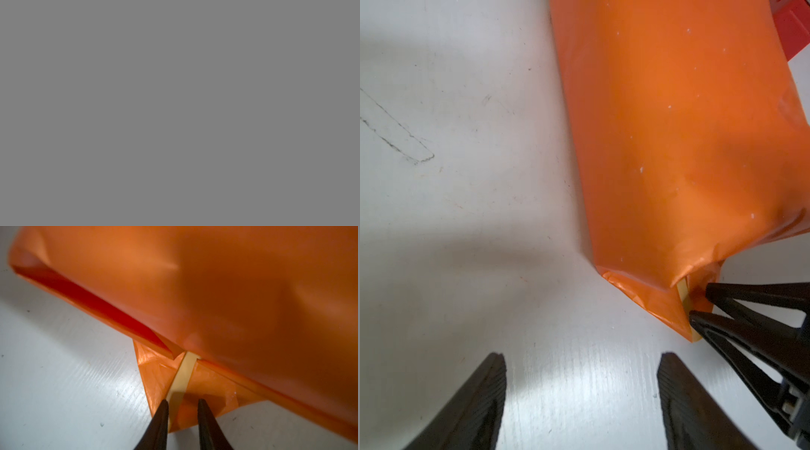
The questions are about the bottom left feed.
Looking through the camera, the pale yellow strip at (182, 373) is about 10.0cm away.
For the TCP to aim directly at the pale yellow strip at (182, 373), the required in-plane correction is 0.1cm to the right and 1.7cm up.
